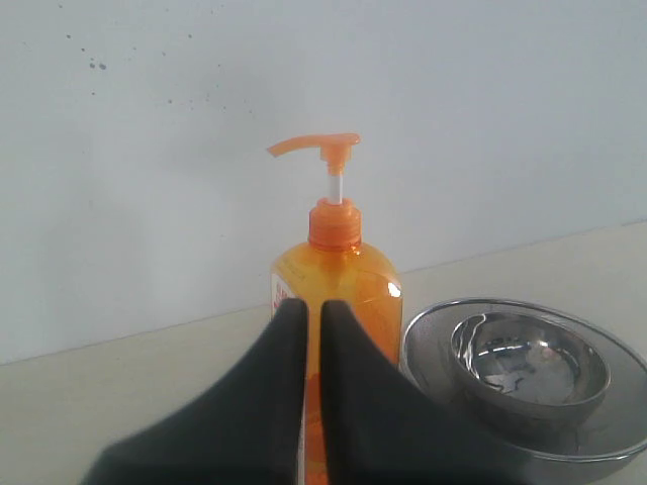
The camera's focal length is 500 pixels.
<question>Depth-wise, how much farther is the spot at [468, 126] than the spot at [99, 65]?</question>
<answer>The spot at [468, 126] is farther by 21.0 cm.</answer>
<question>Which would the camera see as farther away: the spot at [523, 112] or the spot at [118, 16]?</question>
<answer>I'd go with the spot at [523, 112].</answer>
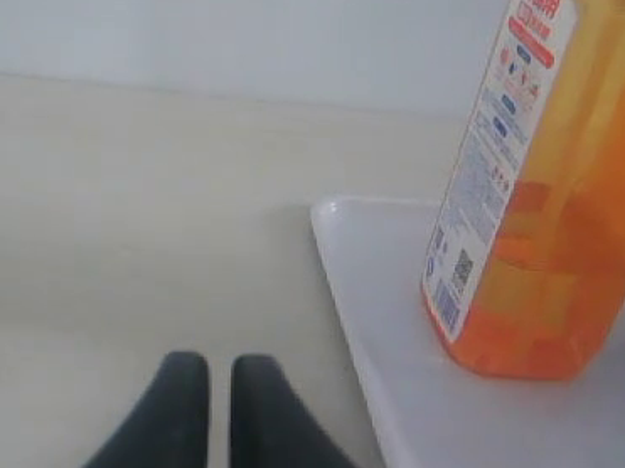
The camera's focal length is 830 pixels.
<question>Depth-wise, how much farther is the spot at [108, 130] than the spot at [487, 214]?</question>
<answer>The spot at [108, 130] is farther by 19.2 cm.</answer>
<question>Which would the camera see as farther away: the spot at [24, 182] or the spot at [46, 66]?</question>
<answer>I'd go with the spot at [46, 66].</answer>
